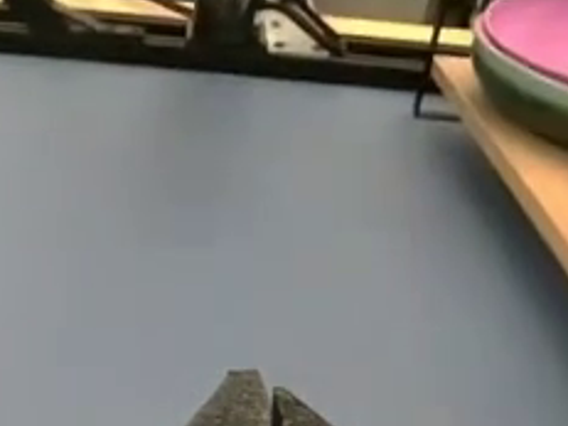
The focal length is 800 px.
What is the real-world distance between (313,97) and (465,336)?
278 millimetres

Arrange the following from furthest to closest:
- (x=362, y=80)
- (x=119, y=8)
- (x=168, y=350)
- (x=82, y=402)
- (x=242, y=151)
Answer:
1. (x=119, y=8)
2. (x=362, y=80)
3. (x=242, y=151)
4. (x=168, y=350)
5. (x=82, y=402)

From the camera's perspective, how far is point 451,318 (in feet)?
1.313

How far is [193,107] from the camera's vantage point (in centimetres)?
56.9

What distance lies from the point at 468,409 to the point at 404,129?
0.279 m

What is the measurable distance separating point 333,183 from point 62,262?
184 millimetres

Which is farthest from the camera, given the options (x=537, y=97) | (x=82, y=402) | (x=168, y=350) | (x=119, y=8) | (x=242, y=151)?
(x=119, y=8)

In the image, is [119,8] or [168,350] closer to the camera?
[168,350]

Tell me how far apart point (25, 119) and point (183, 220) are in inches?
6.08

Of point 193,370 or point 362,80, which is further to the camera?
point 362,80

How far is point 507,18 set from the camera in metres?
0.525

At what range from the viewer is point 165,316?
1.197 feet

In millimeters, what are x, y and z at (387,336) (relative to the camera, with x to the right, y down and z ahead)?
(47, 58, 380)

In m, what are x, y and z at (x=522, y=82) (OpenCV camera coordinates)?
(0.127, -0.070, 0.458)

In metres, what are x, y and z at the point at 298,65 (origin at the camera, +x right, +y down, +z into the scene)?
(0.009, -0.114, 0.635)

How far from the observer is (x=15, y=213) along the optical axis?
16.42 inches

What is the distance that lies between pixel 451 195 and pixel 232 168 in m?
0.136

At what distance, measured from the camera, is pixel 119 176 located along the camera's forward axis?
0.469 m

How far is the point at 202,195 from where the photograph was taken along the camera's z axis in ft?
1.522

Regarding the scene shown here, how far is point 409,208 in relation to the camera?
1.606 feet

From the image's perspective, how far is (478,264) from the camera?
0.447 m

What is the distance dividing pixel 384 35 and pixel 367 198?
26.9cm
